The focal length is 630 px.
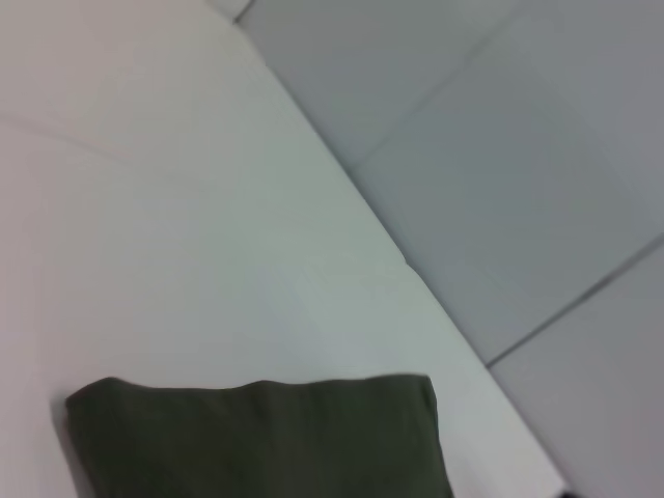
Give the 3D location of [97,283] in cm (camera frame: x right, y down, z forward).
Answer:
(-12.0, 1.6, 33.5)

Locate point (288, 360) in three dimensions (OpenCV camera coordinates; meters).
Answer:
(-0.025, 0.075, 0.438)

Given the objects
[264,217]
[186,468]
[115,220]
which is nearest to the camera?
[186,468]

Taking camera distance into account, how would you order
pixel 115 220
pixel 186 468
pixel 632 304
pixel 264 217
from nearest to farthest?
pixel 186 468, pixel 115 220, pixel 264 217, pixel 632 304

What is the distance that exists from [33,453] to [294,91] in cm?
89.0

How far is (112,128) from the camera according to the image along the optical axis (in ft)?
1.562

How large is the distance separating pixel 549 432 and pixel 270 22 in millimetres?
780

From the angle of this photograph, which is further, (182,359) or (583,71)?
(583,71)

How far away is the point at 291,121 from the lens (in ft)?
3.086

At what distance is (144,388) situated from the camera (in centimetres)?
30.6

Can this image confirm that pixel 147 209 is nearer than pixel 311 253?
Yes

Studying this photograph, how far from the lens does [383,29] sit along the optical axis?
38.87 inches

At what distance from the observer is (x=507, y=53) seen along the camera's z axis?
34.98 inches

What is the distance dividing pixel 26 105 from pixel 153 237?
116 mm

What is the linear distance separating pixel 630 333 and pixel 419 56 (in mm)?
489

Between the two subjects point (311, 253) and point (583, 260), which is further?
point (583, 260)

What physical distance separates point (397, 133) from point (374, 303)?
0.383 metres

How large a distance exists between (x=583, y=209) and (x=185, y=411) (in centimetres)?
66.0

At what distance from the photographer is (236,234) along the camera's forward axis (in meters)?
0.511

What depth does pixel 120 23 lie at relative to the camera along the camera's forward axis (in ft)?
2.190

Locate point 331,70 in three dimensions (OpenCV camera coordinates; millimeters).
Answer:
(11, -297, 1028)

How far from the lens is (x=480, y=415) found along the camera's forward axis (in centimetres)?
69.3

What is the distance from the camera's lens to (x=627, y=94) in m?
0.809
